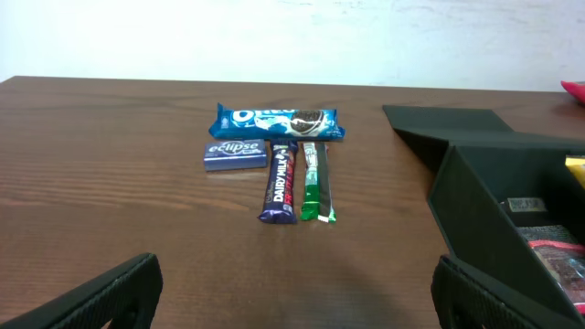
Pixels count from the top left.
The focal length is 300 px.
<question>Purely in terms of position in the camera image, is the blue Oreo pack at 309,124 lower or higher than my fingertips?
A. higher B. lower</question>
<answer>A</answer>
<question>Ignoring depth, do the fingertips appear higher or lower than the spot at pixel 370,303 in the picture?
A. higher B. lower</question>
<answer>A</answer>
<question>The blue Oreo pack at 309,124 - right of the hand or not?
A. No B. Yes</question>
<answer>B</answer>
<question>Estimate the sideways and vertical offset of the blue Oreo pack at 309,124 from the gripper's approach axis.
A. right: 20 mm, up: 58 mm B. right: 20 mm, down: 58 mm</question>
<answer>B</answer>
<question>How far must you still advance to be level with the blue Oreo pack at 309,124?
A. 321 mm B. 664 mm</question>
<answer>A</answer>
